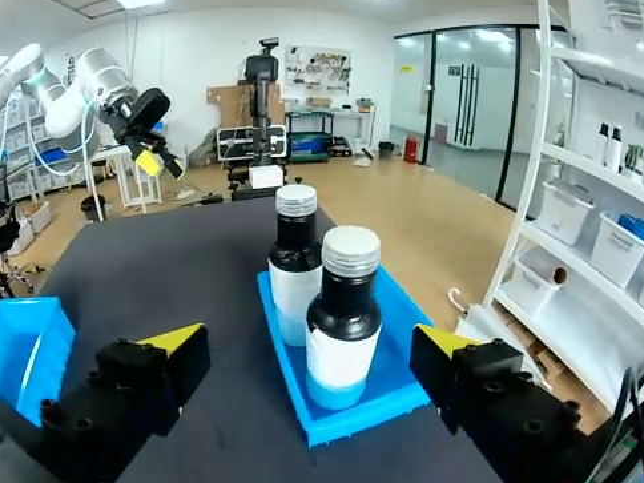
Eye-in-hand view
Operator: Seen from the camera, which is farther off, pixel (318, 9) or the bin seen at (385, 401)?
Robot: Pixel (318, 9).
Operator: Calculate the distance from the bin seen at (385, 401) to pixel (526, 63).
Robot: 361.7cm.
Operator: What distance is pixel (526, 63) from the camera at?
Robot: 205.9cm.
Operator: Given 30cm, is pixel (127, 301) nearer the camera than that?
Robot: No.
